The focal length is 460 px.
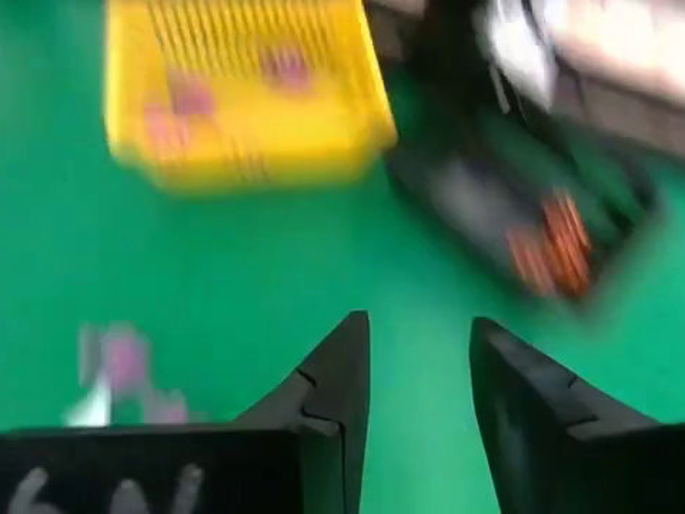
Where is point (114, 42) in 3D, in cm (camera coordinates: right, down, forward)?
(-13.1, -12.4, 27.9)

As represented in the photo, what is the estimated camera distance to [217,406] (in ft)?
0.836

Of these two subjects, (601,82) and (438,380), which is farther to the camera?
(601,82)

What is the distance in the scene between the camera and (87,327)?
0.875 ft

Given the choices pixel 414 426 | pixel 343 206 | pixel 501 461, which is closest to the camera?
pixel 501 461

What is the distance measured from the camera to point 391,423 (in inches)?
10.13

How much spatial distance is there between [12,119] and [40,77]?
3.6 cm

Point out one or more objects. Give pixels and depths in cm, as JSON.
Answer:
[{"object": "yellow bin", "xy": [247, 87], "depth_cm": 32.4}]

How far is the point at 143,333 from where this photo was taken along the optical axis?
0.267 metres

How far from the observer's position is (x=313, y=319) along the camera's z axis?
0.906 ft

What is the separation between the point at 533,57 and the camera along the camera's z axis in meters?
0.298

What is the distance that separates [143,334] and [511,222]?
228mm

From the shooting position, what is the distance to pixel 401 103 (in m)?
0.329

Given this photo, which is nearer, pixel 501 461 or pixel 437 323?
pixel 501 461

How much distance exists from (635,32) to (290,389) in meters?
0.461

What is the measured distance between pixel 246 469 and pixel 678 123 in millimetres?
422

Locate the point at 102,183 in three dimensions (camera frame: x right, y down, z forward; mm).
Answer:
(-149, -46, 301)

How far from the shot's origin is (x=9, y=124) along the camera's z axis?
313 mm
